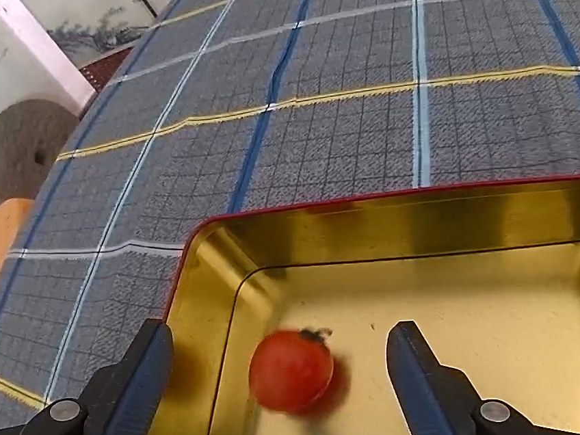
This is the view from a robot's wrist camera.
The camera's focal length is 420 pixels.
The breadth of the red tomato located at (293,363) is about 3.2cm.
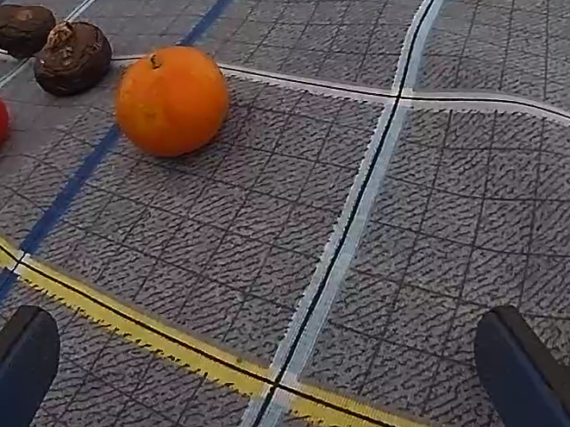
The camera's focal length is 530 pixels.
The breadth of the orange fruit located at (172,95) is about 3.9cm.
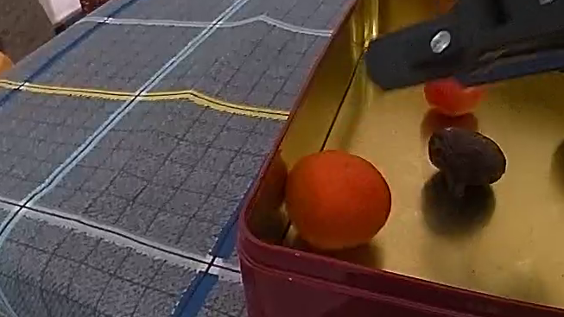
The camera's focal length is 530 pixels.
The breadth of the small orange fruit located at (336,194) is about 3.7cm.
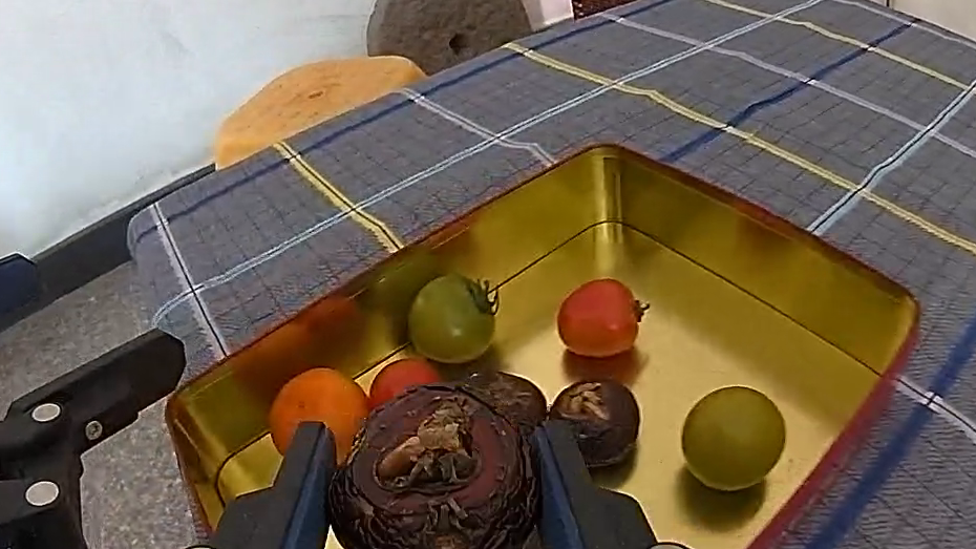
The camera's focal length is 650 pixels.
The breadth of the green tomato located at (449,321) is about 3.6cm.
